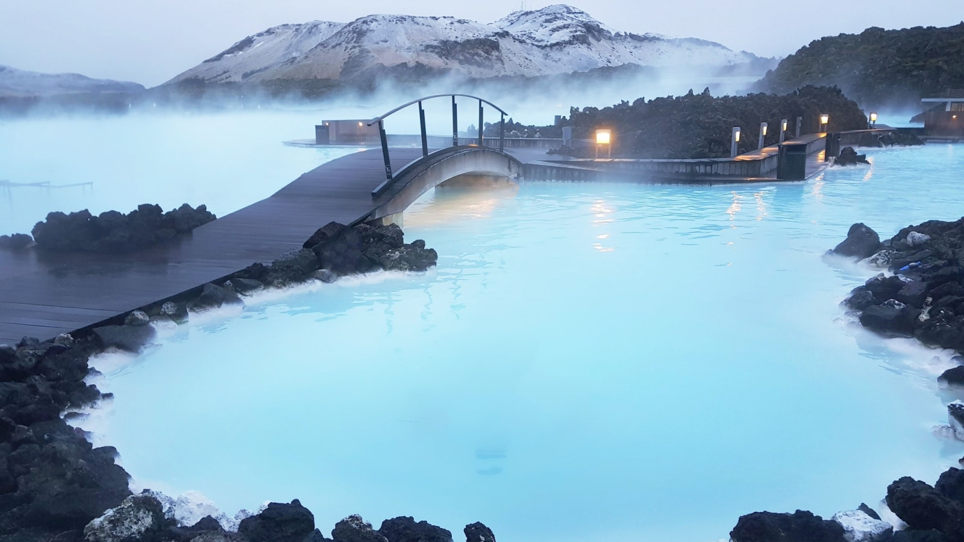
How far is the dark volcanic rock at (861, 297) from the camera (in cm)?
730.9
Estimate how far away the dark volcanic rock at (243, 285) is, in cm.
762.1
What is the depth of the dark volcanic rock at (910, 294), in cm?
702.3
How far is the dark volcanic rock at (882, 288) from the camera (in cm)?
731.2
